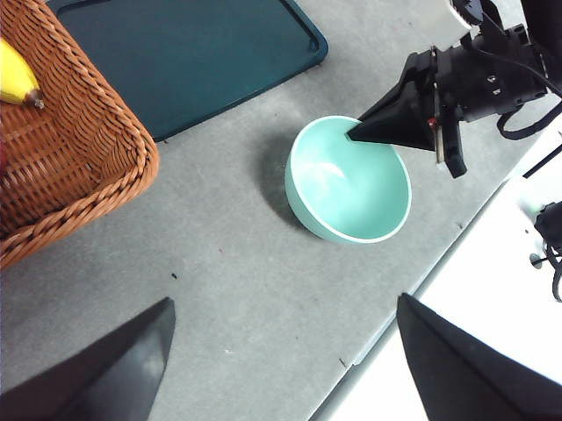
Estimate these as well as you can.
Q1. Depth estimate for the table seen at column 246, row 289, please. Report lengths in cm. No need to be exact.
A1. 33 cm from the camera.

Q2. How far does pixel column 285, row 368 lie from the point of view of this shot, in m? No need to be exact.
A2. It's about 0.32 m away.

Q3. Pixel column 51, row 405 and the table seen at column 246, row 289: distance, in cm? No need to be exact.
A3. Roughly 26 cm in a straight line.

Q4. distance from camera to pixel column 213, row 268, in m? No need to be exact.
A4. 0.33 m.

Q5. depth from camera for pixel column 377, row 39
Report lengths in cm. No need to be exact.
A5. Somewhere near 53 cm.

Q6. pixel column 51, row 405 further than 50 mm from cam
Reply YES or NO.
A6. YES.

